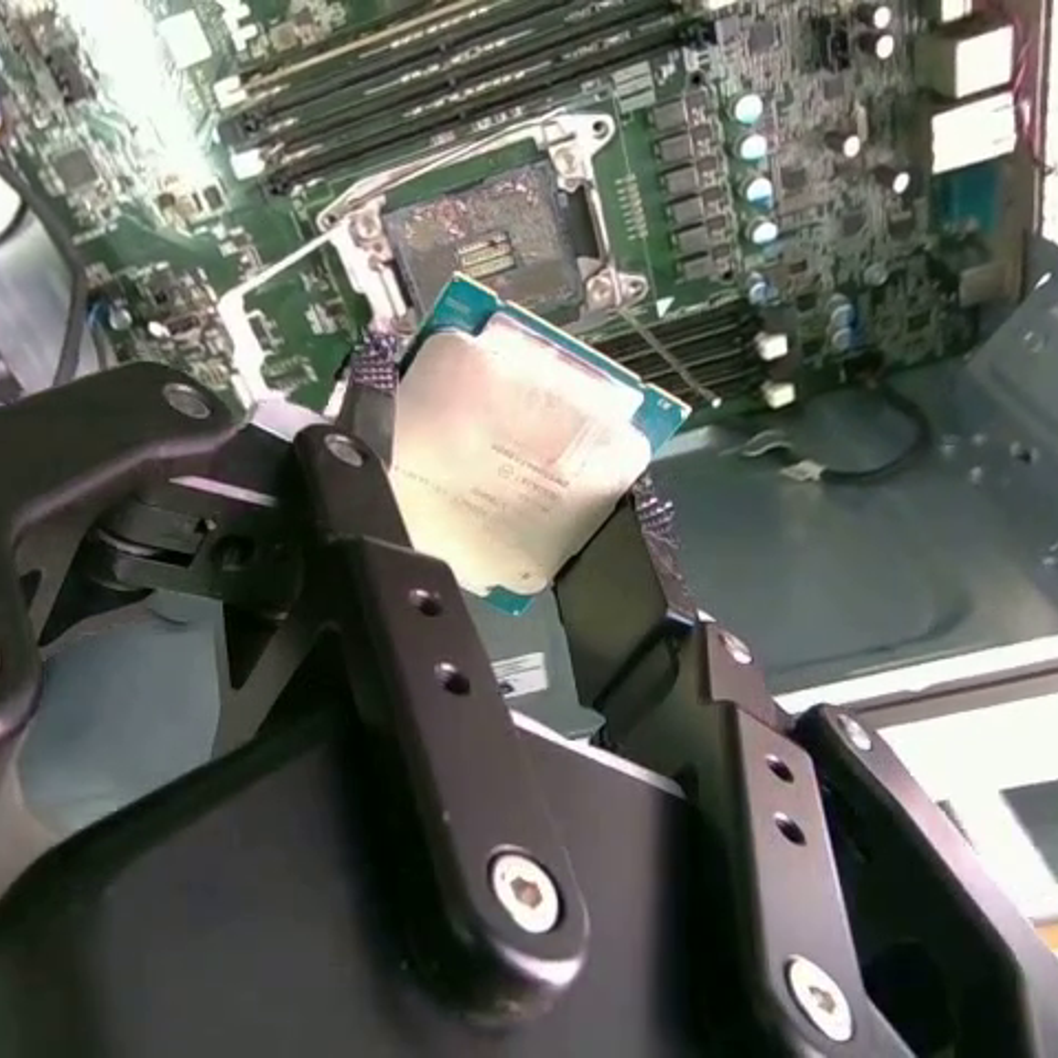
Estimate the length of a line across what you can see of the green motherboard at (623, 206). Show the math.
Actual size ≈ 31.1 cm
Edges: (60, 206), (995, 206)
Size in the image = 995 - 60 = 935 px
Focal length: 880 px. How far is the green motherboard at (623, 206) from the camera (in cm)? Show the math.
Distance from the camera = focal length * actual size / size in the image = 880 * 31.1 / 935 = 29.3 cm
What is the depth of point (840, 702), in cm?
21.7
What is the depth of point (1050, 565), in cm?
23.0
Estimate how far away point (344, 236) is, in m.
0.295
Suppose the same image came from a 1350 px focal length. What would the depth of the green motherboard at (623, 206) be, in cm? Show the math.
Distance from the camera = focal length * actual size / size in the image = 1350 * 31.1 / 935 = 44.9 cm
